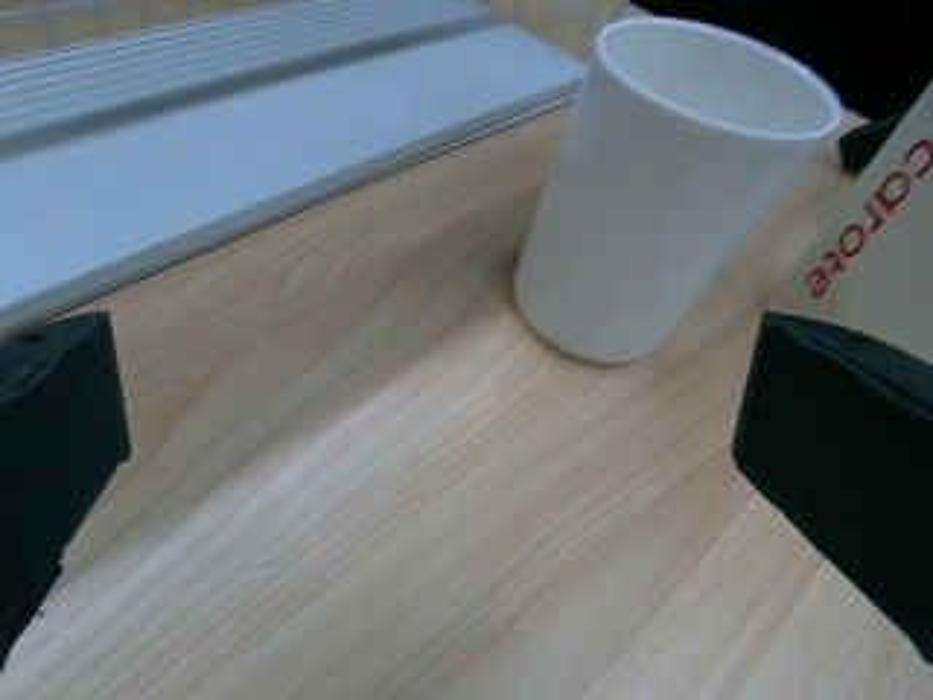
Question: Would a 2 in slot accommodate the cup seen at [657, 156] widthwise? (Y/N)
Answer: N.

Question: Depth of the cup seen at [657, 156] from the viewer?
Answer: About 7.0 in.

